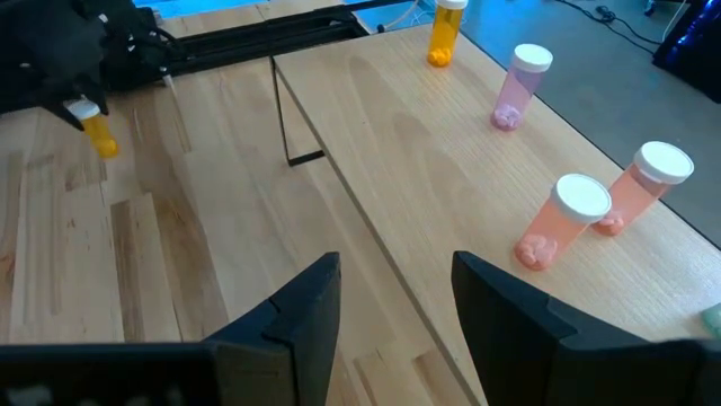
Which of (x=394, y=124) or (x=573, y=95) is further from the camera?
(x=573, y=95)

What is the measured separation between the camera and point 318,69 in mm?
334

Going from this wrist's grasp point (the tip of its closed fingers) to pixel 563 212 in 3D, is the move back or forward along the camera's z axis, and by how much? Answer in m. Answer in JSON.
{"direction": "forward", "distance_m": 0.065}

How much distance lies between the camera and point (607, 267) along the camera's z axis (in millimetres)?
224

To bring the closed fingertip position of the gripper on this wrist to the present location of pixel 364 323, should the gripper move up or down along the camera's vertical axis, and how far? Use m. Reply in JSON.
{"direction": "down", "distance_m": 0.096}

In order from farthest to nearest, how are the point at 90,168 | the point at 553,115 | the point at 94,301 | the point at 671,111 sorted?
the point at 671,111 > the point at 90,168 > the point at 94,301 > the point at 553,115

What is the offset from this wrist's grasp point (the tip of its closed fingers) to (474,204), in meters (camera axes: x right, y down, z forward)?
(0.063, -0.017, 0.140)

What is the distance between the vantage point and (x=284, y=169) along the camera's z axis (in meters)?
0.455

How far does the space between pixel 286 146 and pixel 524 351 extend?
1.441ft

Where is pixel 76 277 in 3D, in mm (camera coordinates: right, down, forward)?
(-287, 74, 354)

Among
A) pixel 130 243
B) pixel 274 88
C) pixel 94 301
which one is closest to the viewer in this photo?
pixel 94 301

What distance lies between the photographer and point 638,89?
6.670 feet

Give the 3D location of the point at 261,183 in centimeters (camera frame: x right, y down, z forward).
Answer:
(-12.7, -2.3, 43.9)

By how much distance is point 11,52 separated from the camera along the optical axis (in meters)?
0.299

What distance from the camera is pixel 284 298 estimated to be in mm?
75

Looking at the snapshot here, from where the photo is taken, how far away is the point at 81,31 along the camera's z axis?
0.302 m

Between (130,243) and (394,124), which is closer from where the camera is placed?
(394,124)

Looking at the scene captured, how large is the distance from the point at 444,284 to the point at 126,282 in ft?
1.039

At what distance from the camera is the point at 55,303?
338 millimetres

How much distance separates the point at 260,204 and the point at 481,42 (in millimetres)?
2265

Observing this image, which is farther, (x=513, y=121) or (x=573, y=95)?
(x=573, y=95)

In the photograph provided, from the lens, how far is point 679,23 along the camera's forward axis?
2069 mm

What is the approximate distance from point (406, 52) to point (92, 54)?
28.3 centimetres

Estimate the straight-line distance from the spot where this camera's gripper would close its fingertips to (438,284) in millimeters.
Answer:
111

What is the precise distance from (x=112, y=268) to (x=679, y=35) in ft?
9.415

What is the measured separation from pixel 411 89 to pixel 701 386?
12.21 inches

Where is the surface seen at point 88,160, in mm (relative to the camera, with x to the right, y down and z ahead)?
(-345, -52, 445)
